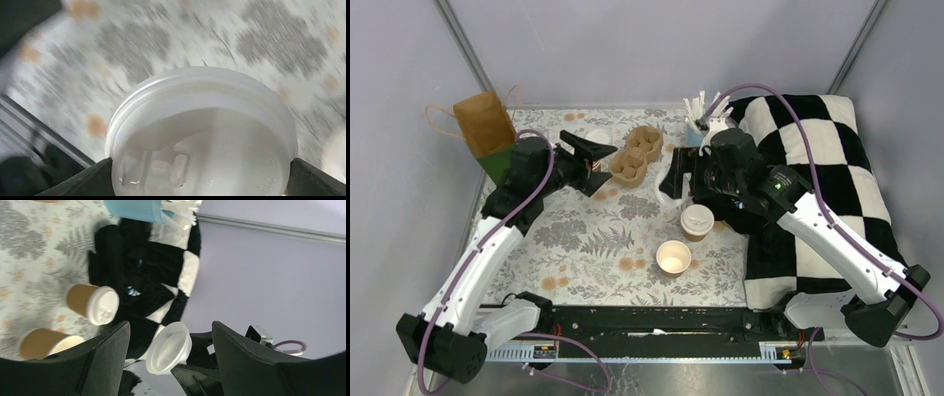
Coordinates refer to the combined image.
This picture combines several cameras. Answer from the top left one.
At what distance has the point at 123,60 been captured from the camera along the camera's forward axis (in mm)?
542

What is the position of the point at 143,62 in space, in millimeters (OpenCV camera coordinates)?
(-44, -55, 521)

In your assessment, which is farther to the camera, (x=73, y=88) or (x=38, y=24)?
(x=73, y=88)

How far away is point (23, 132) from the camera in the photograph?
666 millimetres

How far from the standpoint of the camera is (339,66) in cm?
36.9

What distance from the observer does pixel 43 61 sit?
0.649m

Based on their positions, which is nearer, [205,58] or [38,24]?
[38,24]

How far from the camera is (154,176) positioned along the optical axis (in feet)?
0.456

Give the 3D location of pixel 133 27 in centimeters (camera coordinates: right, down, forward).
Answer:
(-6.0, -11.0, 53.7)

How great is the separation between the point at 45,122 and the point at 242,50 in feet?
1.311

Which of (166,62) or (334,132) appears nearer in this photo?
(334,132)

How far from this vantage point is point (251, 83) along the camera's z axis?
12.8cm

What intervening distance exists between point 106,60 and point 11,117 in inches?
10.57

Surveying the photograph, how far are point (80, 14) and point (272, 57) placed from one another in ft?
1.170

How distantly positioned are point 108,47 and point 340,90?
1.202ft

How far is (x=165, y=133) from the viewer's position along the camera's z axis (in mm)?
128

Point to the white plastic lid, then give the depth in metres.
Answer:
(200, 147), 0.131 metres

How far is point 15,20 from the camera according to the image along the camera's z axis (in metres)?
0.229
